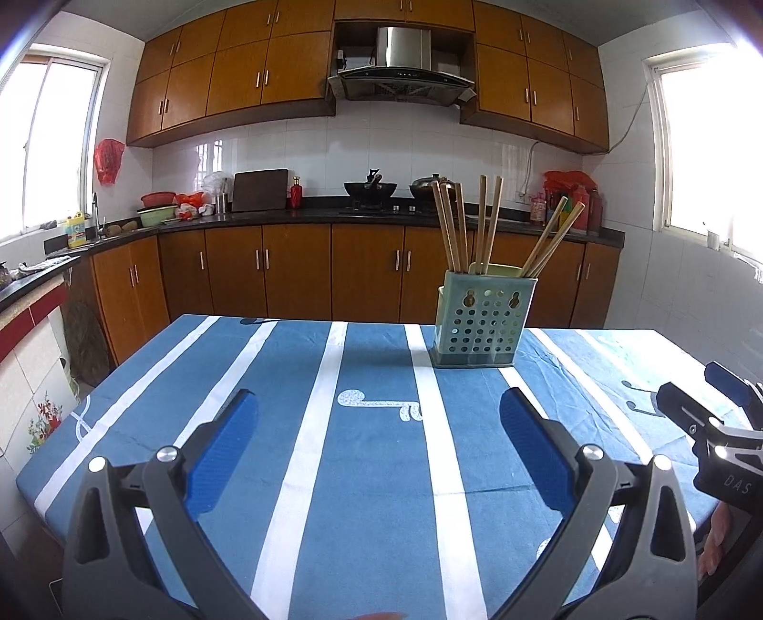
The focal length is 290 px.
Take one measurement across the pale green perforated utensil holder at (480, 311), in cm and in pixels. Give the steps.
Actual span: about 15.6 cm
Opposite edges: (475, 367), (491, 264)
Apparent span = sqrt((491 - 475)^2 + (367 - 264)^2) = 104 px
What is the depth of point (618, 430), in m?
0.26
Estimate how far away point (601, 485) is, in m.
0.05
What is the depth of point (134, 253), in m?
1.21
